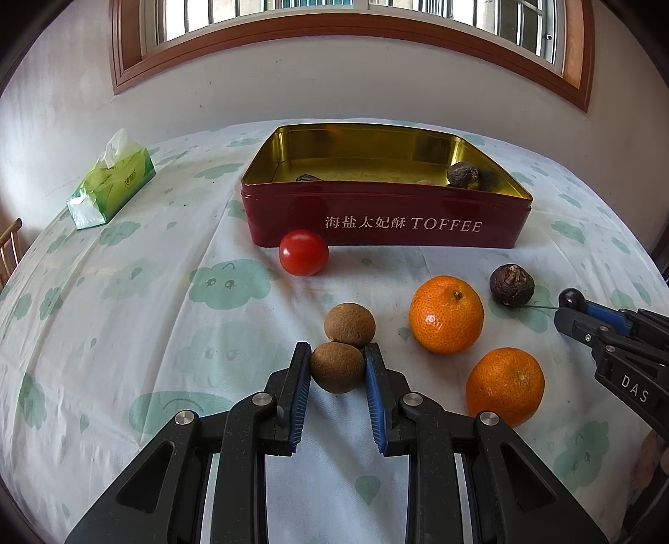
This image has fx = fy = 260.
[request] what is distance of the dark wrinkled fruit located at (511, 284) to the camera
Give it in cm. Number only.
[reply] 14.3
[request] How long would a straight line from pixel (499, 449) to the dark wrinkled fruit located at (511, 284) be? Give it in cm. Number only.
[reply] 12.7
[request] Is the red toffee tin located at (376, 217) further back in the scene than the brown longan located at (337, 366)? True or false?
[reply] true
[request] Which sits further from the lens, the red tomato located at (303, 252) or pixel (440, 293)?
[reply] red tomato located at (303, 252)
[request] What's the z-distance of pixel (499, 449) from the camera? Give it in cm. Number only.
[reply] 4.9
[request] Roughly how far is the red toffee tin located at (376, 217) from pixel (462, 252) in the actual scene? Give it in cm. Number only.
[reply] 7.7
